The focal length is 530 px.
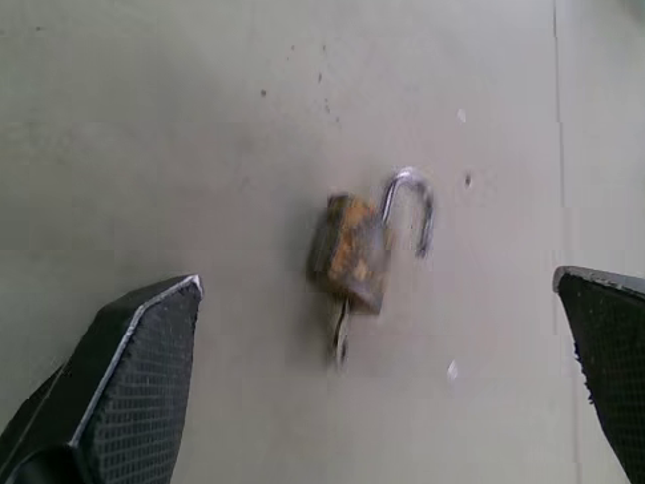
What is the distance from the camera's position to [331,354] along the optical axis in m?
0.13

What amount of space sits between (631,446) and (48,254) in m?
0.10

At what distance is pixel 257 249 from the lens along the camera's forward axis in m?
0.12

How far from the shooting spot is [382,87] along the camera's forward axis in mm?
166

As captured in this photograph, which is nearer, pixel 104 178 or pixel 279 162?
pixel 104 178

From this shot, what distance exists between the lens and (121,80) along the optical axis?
11.0 cm

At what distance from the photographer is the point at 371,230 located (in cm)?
13.2

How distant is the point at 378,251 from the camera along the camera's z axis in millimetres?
132

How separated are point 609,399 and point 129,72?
4.33 inches

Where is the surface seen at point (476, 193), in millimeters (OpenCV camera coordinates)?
(55, -17, 189)

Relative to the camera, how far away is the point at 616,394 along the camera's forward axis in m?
0.08

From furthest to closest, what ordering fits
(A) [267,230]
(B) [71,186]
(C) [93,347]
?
(A) [267,230] > (B) [71,186] > (C) [93,347]

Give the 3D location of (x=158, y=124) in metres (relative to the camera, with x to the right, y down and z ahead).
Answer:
(-0.035, -0.025, 0.113)

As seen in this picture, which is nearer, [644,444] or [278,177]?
[644,444]

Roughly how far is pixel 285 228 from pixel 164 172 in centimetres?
3.3

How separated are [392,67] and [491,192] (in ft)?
0.20

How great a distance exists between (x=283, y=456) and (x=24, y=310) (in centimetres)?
6.2

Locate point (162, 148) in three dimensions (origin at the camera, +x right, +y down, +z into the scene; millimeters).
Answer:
(-34, -20, 113)

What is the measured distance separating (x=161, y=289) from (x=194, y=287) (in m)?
0.02

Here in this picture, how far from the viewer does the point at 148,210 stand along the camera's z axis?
10.7cm

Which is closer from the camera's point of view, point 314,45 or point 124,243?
point 124,243

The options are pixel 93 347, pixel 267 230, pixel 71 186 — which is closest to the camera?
pixel 93 347

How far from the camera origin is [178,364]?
0.09 meters
